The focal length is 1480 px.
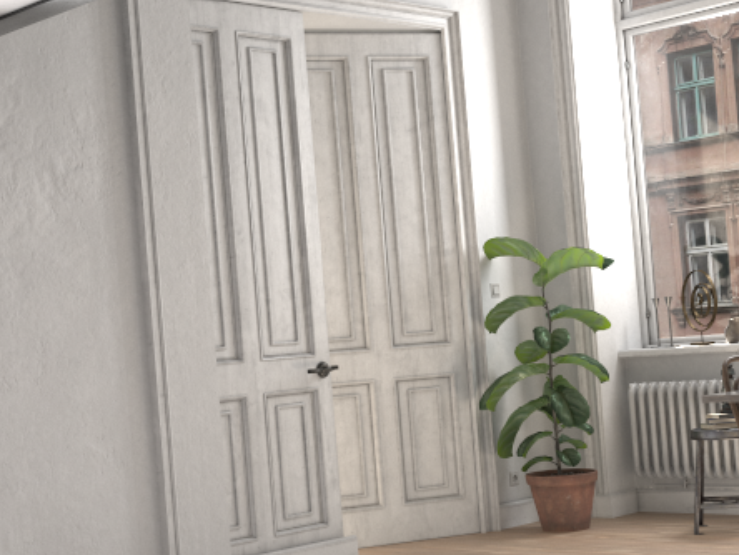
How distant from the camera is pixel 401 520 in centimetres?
806

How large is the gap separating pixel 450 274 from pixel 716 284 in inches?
61.9

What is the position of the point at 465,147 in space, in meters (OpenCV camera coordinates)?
(0.53, -0.73, 8.38)

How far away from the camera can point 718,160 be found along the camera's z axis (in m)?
8.60

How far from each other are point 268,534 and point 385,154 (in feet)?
7.51

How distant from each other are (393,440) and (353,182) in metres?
1.43

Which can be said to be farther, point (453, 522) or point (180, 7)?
point (453, 522)

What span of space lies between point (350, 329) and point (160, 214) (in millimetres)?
1649

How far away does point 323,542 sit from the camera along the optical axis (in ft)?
24.0

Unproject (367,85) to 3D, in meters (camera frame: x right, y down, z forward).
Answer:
(-0.02, -1.05, 8.17)

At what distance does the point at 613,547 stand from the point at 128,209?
2.92m

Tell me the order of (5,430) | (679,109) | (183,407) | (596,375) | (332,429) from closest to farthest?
(5,430) < (183,407) < (332,429) < (596,375) < (679,109)

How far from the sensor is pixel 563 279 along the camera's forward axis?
8717mm

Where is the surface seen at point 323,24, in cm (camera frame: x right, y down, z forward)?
(-25, -136, 796)

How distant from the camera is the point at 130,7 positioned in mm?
6727

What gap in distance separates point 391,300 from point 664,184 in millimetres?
1874

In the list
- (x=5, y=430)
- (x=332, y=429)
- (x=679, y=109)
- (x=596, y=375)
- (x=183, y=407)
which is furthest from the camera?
(x=679, y=109)

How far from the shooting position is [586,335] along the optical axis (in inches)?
339

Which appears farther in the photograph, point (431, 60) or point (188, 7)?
point (431, 60)

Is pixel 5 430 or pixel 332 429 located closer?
pixel 5 430

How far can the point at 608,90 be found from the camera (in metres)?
8.88

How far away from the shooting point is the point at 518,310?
8.27 m

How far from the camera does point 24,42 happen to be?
20.6 ft
